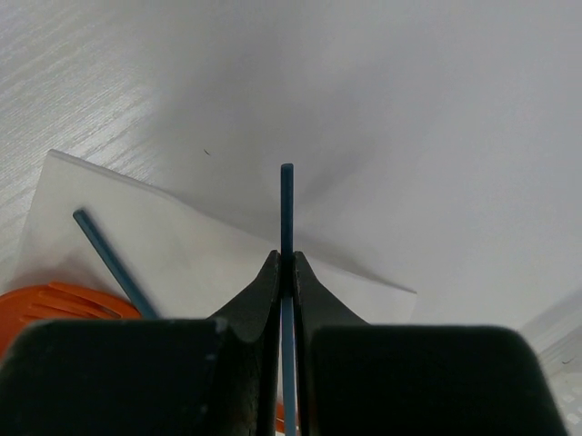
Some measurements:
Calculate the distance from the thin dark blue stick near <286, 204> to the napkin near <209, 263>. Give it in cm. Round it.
6 cm.
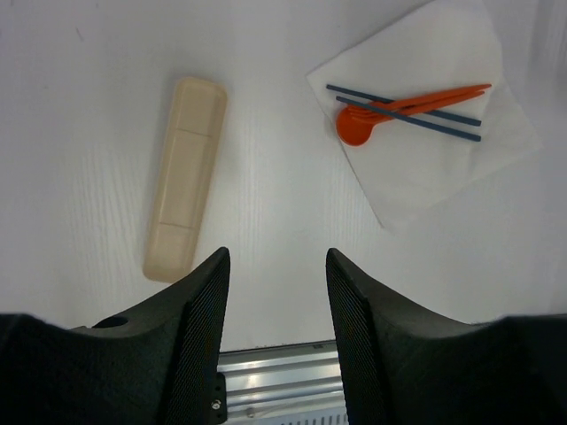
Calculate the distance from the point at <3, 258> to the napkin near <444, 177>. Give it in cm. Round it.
47 cm.
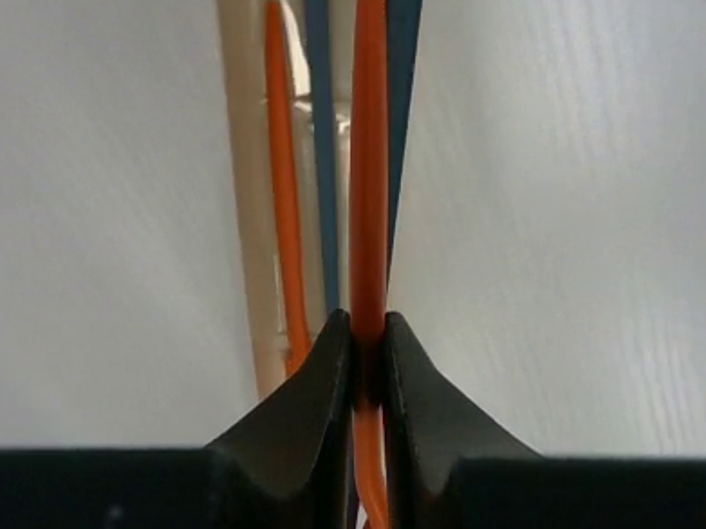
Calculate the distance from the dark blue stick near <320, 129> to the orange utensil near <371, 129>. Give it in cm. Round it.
10 cm.
